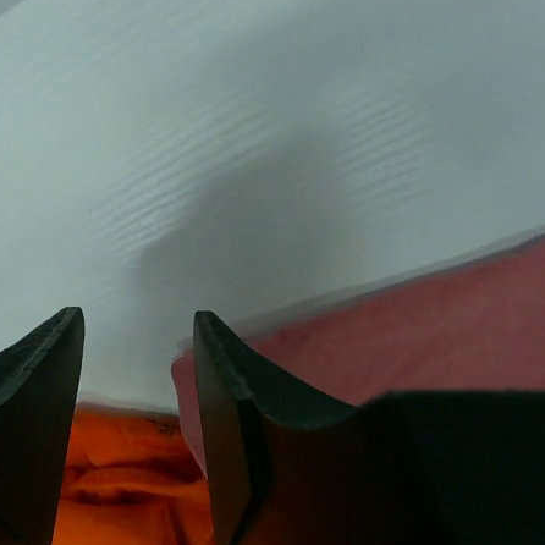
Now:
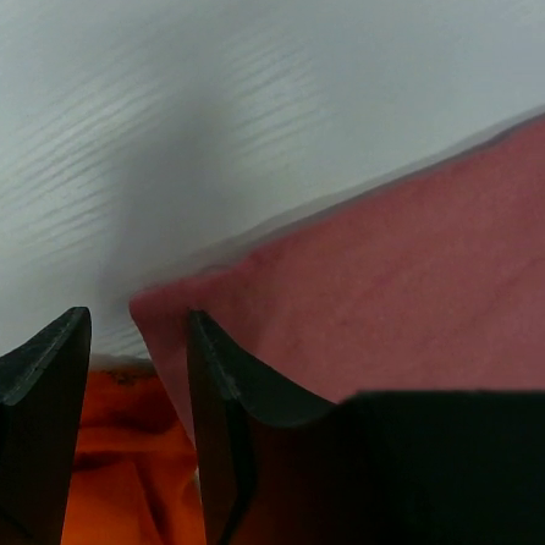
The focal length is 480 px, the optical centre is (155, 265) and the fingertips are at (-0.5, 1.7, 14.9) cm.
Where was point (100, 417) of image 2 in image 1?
[141, 459]
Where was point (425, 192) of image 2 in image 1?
[447, 291]
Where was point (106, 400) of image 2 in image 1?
[148, 445]
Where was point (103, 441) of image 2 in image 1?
[140, 482]
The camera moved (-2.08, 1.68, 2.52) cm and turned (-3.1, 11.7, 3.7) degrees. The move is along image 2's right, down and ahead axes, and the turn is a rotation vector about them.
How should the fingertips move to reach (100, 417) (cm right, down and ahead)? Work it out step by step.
Same point in image 1: (141, 459)
Lens distortion: small
Corrected for the turn = (141, 459) rotated by (3.1, -11.7, -3.7) degrees = (54, 437)
Shift in x = 54 - 100 = -46 px
Pixels from centre = 54 - 155 = -101 px
Depth = (focal length * move right - pixels from centre * move ahead) / shift = (480 * (-2.08) - (-101) * 2.52) / (-46) = (-998.4 - (-254.52)) / (-46) = -743.88 / (-46) = 16.2 cm
Right of the camera = (x - centre x) * depth / focal length = (100 - 155) * 16.2 / 480 = -1.9 cm
Down from the camera = (y - centre y) * depth / focal length = (417 - 265) * 16.2 / 480 = 5.1 cm
From the fingertips = (right, down, depth) - fingertips = (-1.9, 5.1, 16.2) - (-0.5, 1.7, 14.9) = (-1.4, 3.4, 1.3) cm
Would closing now pinch that exact spot? no
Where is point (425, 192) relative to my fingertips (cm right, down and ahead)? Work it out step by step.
Same point in image 1: (447, 291)
Lens distortion: small
Corrected for the turn = (447, 291) rotated by (3.1, -11.7, -3.7) degrees = (326, 250)
Shift in x = 326 - 425 = -99 px
Pixels from centre = 326 - 155 = 171 px
Depth = (focal length * move right - pixels from centre * move ahead) / shift = (480 * (-2.08) - 171 * 2.52) / (-99) = (-998.4 - 430.92) / (-99) = -1429.32 / (-99) = 14.4 cm
Right of the camera = (x - centre x) * depth / focal length = (425 - 155) * 14.4 / 480 = 8.1 cm
Down from the camera = (y - centre y) * depth / focal length = (192 - 265) * 14.4 / 480 = -2.2 cm
From the fingertips = (right, down, depth) - fingertips = (8.1, -2.2, 14.4) - (-0.5, 1.7, 14.9) = (8.6, -3.9, -0.5) cm
Would closing now pinch that exact spot? no
